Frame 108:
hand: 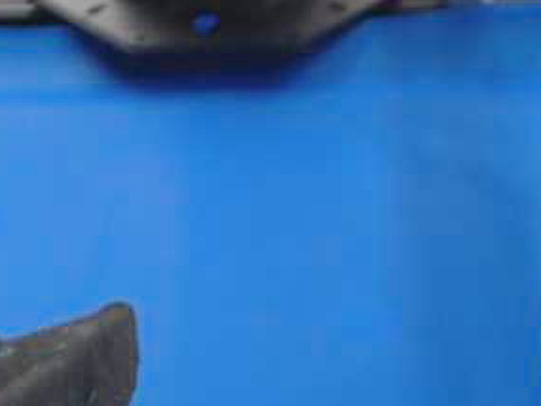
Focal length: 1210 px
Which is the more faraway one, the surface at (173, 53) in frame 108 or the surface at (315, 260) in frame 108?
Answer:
The surface at (173, 53) in frame 108 is more distant.
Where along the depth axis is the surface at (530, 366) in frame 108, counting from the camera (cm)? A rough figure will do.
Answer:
47 centimeters or so.
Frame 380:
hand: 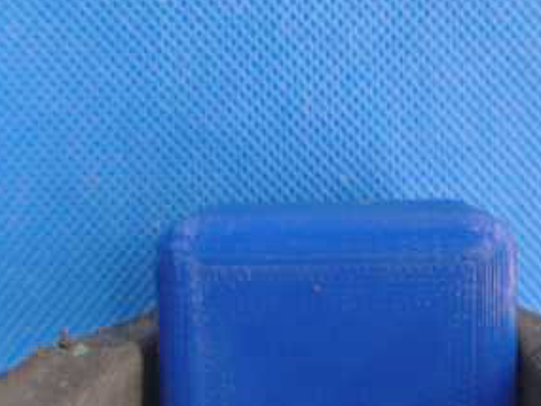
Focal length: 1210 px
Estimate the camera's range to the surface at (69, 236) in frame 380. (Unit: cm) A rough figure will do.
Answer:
About 19 centimeters from the camera.
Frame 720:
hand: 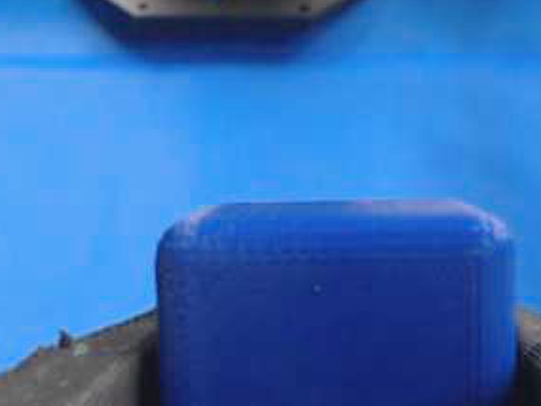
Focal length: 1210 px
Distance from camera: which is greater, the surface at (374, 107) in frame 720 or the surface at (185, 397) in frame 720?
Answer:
The surface at (374, 107) in frame 720, by depth.
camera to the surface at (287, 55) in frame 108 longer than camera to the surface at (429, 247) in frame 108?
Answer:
Yes
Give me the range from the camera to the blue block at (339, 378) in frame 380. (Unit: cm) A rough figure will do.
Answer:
The depth is 13 centimeters.
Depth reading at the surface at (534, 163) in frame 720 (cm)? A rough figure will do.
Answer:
Somewhere near 55 centimeters.
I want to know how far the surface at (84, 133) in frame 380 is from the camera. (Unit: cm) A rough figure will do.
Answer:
Looks like 19 centimeters.
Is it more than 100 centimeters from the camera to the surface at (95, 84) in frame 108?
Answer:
No
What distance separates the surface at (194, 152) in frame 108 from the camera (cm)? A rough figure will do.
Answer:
The depth is 58 centimeters.
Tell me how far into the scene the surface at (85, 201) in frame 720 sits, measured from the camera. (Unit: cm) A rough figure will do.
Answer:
The surface at (85, 201) in frame 720 sits about 52 centimeters away.
